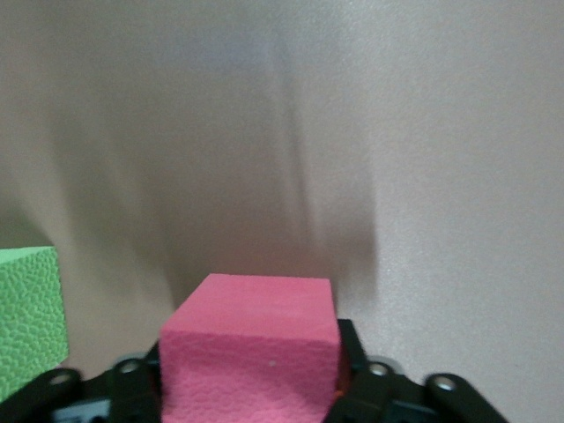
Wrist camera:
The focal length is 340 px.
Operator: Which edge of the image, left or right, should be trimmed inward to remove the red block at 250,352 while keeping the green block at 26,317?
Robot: right
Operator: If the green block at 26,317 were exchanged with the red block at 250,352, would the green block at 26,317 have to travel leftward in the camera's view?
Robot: no
